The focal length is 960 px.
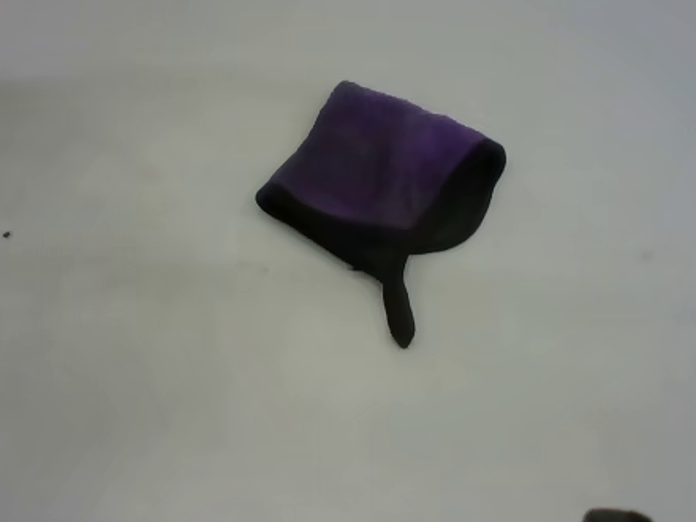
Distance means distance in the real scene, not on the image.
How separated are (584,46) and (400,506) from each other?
1.148 ft

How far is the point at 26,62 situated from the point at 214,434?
11.49 inches

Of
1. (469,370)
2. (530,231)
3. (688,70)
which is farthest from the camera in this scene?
(688,70)

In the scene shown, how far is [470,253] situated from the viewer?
1.862 ft

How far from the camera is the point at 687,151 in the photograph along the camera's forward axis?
2.025 feet

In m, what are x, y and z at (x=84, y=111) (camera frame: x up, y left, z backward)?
(0.094, 0.166, -0.611)

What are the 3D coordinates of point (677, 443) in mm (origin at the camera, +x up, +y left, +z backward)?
(-96, -173, -508)

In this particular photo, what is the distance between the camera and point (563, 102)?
2.084 ft

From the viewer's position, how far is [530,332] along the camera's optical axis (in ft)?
1.77

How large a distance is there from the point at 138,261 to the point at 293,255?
3.51 inches

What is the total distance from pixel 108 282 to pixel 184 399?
87 mm

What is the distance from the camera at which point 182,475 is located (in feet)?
1.59

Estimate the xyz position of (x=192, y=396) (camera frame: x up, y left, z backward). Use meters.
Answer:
(-0.072, 0.083, -0.509)

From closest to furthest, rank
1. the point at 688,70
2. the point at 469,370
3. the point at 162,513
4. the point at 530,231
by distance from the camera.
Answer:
the point at 162,513
the point at 469,370
the point at 530,231
the point at 688,70

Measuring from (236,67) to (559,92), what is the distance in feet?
0.69

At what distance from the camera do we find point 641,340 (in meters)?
0.54

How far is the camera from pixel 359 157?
0.59 metres

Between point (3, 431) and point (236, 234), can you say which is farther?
point (236, 234)

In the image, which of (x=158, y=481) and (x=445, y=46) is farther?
(x=445, y=46)

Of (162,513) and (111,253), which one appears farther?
(111,253)

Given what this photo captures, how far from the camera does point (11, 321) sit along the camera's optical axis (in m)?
0.53

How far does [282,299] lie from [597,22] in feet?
1.01

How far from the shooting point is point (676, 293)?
1.835 ft
